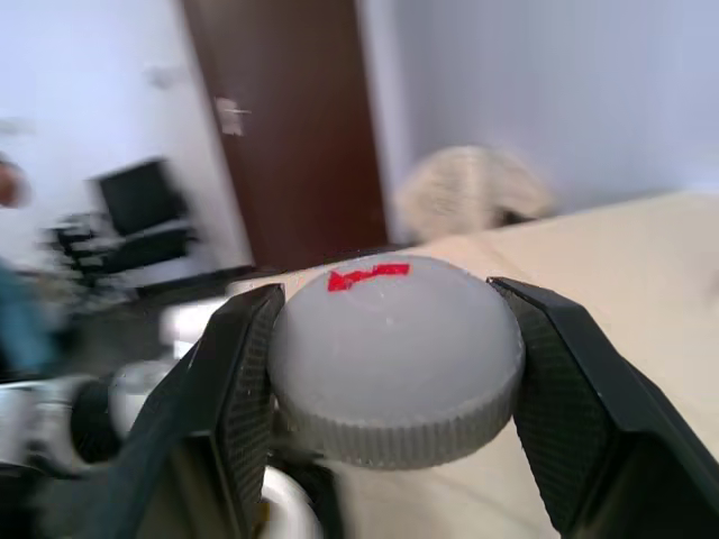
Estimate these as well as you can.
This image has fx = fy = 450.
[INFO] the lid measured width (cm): 4.6
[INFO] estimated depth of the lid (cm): 7.4
